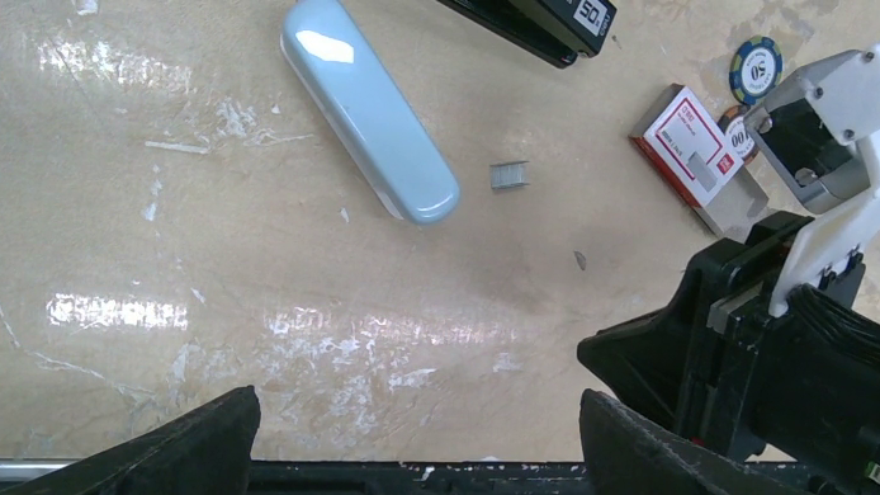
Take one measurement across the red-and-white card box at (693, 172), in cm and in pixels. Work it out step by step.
Real size ≈ 4.1 cm
Endpoints: (674, 188), (729, 144)
Size in pixels = √((729 − 674)² + (188 − 144)²) = 70 px
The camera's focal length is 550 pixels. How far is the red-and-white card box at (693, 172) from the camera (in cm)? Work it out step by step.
Depth = focal length × real size / size in pixels = 550 × 4.1 / 70 = 32.2 cm
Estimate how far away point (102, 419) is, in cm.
27.0
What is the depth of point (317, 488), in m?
0.316
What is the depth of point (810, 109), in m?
0.151
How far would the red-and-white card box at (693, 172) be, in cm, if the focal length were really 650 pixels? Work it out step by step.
Depth = focal length × real size / size in pixels = 650 × 4.1 / 70 = 38.1 cm
